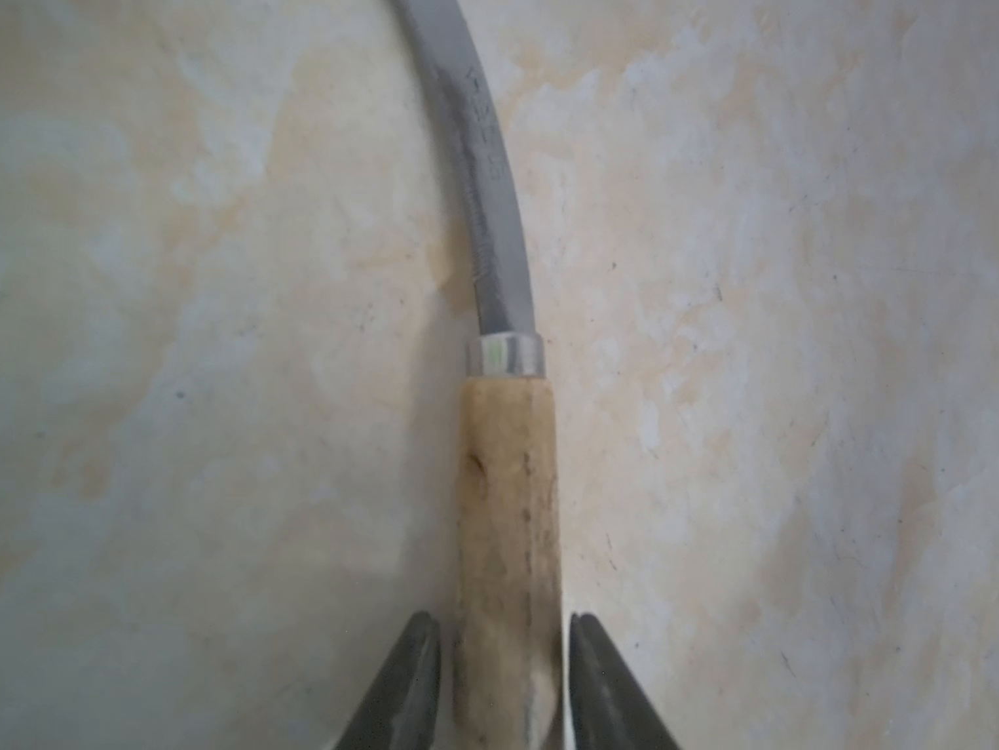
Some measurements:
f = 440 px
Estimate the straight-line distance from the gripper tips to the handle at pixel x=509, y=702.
Roughly 2 centimetres.
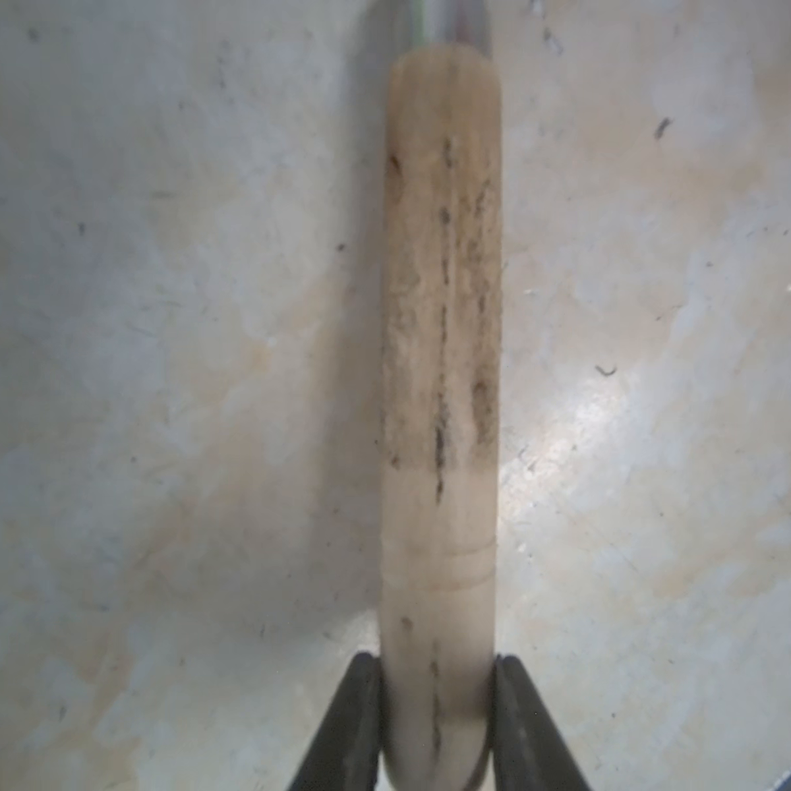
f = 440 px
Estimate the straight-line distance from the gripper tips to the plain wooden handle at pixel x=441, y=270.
Roughly 8 centimetres.
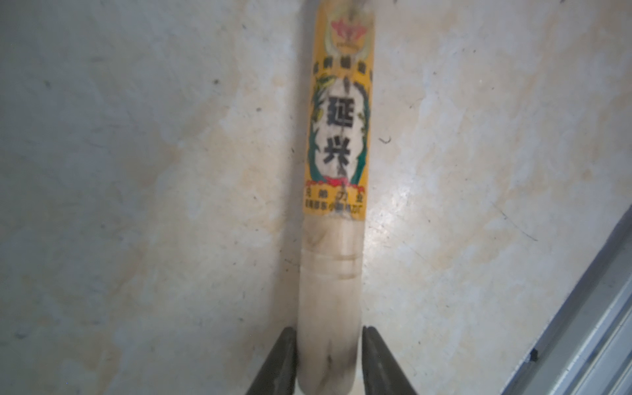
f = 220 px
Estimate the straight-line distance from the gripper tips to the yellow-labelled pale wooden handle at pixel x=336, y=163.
Roughly 7 centimetres.
